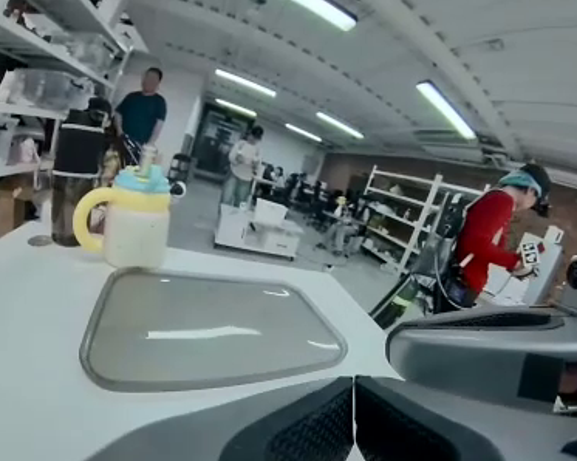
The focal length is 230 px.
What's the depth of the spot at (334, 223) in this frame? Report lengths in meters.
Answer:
3.915 m
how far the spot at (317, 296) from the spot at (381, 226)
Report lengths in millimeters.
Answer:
3888 mm
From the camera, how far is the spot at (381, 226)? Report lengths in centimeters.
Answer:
406.0 cm
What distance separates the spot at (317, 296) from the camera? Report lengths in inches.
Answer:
21.0 in
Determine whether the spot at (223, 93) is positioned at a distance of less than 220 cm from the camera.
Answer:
no
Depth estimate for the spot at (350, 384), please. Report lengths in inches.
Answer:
3.5 in
